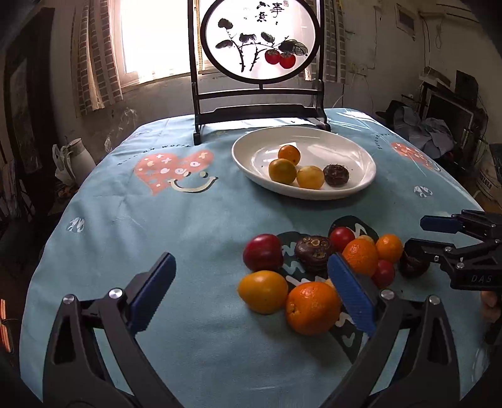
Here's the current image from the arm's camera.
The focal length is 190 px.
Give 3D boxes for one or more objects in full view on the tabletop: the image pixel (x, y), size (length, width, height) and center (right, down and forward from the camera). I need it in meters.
1. orange fruit: [264, 292], [0.039, 0.031, 0.030], [0.010, 0.077, 0.150] m

